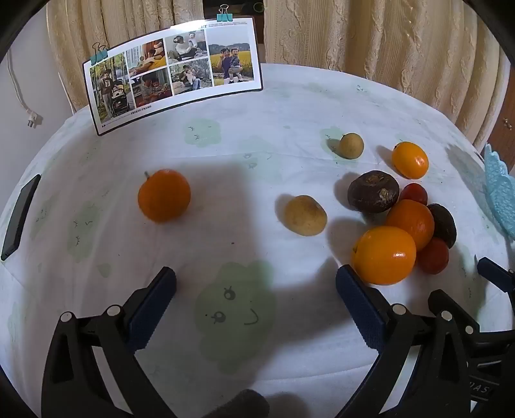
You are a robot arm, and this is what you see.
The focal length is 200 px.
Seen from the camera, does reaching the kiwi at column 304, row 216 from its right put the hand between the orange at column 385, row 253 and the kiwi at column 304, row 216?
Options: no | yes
yes

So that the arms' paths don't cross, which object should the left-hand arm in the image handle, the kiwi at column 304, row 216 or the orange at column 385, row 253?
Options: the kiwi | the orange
the kiwi

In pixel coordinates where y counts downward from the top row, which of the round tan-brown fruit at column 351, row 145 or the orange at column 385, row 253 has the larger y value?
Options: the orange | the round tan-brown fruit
the orange

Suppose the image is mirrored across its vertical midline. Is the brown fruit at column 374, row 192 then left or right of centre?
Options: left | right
left

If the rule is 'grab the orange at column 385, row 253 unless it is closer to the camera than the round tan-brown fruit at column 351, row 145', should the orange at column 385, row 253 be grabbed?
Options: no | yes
no

